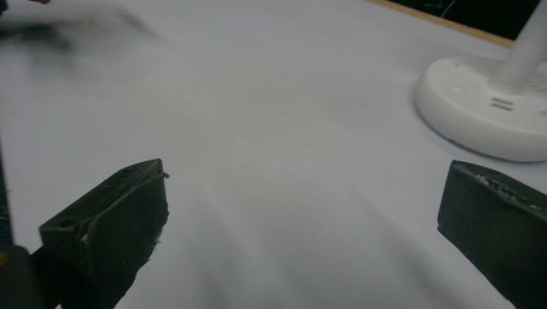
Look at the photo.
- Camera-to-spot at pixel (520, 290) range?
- ~64mm
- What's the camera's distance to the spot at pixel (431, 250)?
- ~152mm
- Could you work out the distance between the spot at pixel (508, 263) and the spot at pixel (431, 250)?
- ~94mm
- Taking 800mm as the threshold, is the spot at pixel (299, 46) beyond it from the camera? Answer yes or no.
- No
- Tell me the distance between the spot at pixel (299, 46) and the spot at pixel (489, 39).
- ~258mm
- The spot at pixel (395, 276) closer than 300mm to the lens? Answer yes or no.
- Yes
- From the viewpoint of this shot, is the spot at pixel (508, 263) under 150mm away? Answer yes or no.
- Yes
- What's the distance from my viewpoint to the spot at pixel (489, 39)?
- ~366mm
